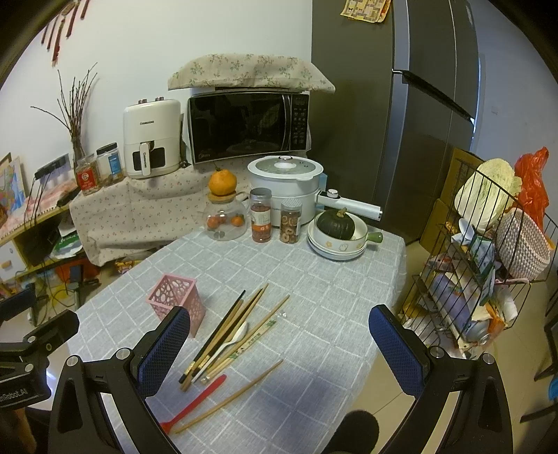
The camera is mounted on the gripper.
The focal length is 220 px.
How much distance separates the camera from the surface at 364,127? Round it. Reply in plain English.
The z-distance from the camera to the surface at 364,127 is 70 centimeters.
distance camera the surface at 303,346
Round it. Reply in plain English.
The surface at 303,346 is at a depth of 37 centimeters.
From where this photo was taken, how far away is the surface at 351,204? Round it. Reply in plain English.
The estimated depth of the surface at 351,204 from the camera is 60 centimeters.
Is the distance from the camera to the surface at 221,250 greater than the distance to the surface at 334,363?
yes
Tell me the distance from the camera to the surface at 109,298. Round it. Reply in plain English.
Along the camera's viewing axis, the surface at 109,298 is 41 centimeters out.
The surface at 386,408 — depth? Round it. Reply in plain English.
The distance from the camera to the surface at 386,408 is 44 centimeters.
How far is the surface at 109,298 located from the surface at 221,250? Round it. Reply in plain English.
Straight-line distance, the surface at 109,298 to the surface at 221,250: 35 centimeters.
